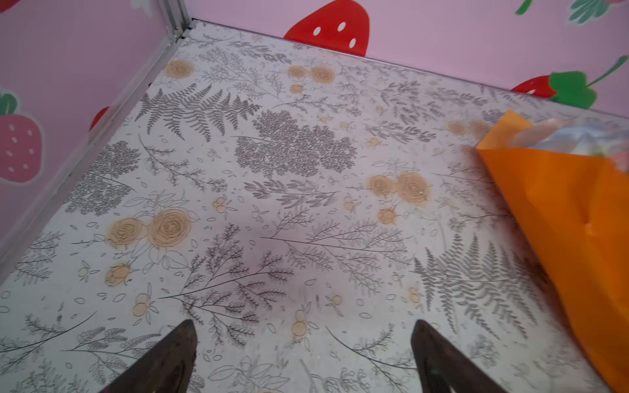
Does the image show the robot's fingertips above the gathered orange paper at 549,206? No.
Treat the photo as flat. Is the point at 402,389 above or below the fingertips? The point at 402,389 appears below the fingertips in the photo.
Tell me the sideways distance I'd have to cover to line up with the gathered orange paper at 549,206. Best guess: 23.3 cm to the right.
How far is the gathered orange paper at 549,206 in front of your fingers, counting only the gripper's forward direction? 12.1 cm more.
